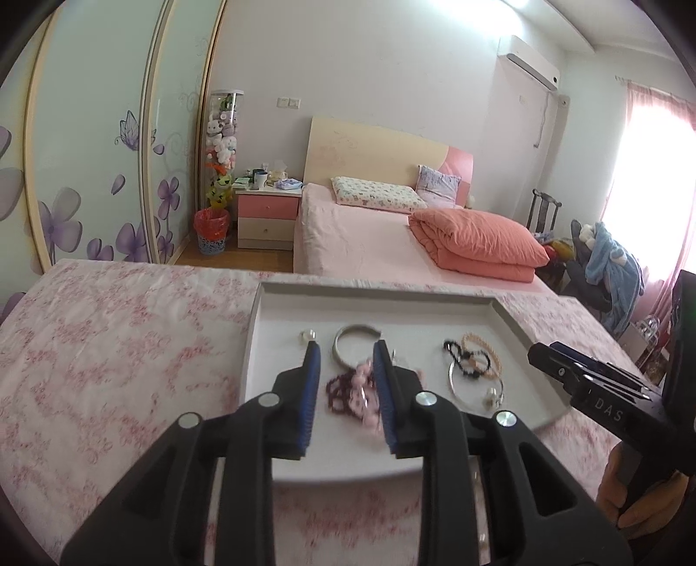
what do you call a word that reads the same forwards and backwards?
a palindrome
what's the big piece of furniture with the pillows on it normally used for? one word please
sleeping
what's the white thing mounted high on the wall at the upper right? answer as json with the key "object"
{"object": "air conditioner"}
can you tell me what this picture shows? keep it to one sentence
a black gripper reaches toward a white tray of hair ties and bracelet-like rings on a pink and white patterned surface, with a pink bedroom in the background.
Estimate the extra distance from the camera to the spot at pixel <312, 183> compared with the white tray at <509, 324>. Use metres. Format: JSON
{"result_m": 1.65}
